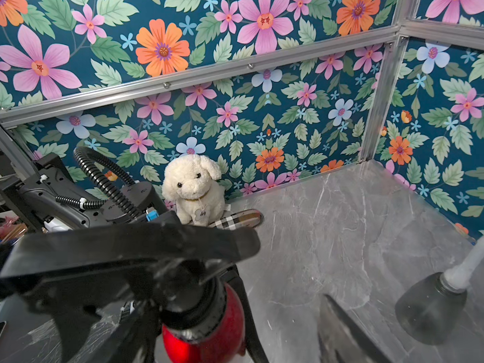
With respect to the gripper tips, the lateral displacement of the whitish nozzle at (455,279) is thirty-four centimetres to the right.
